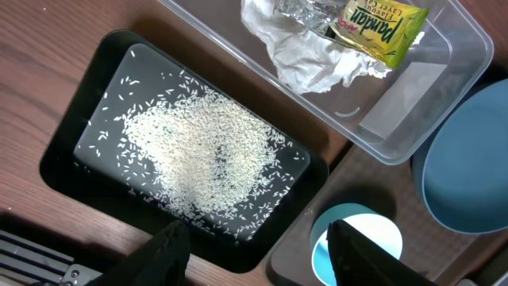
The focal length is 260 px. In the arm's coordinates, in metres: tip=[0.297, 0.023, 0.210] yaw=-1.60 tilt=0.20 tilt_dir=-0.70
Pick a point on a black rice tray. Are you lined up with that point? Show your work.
Black rice tray: pixel (98, 169)
Where the gripper would land: (231, 117)
Gap right in the image ≈ -0.161 m
Gap up in the image ≈ -0.063 m
Image right, in the arm's axes = (cos(yaw), sin(yaw)) = (cos(-1.60), sin(-1.60)) = (-0.029, -1.000)
Image up, in the arm's axes = (-sin(yaw), cos(yaw)) = (1.000, -0.029)
Move = gap right * image right + gap up * image up = -0.161 * (-0.029, -1.000) + (-0.063) * (1.000, -0.029) = (-0.058, 0.163) m
New position = tip + move = (0.297, 0.023) + (-0.058, 0.163) = (0.239, 0.186) m
Length of the move = sqrt((-0.058)^2 + 0.163^2) = 0.173 m
Lined up (within 0.02 m)? 0.173 >= 0.02, so no
